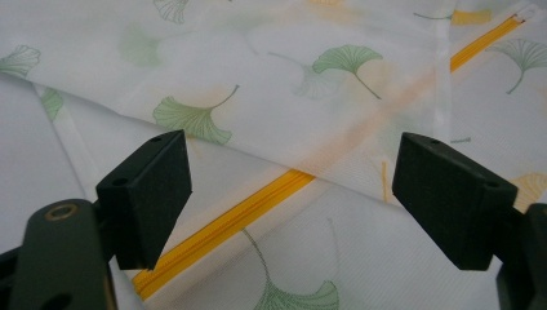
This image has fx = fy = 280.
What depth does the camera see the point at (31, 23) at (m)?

0.223 meters

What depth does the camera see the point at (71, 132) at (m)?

0.168 meters

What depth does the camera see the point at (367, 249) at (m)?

0.140 meters

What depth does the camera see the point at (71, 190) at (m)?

0.148 meters

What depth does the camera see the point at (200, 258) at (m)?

0.132 meters

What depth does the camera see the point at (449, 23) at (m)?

0.248 meters

